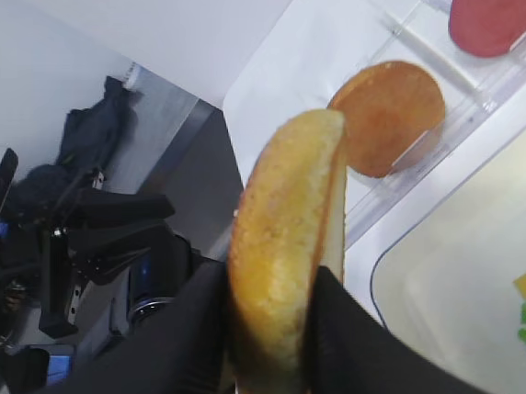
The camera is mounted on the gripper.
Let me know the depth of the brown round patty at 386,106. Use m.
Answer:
Approx. 0.339 meters.
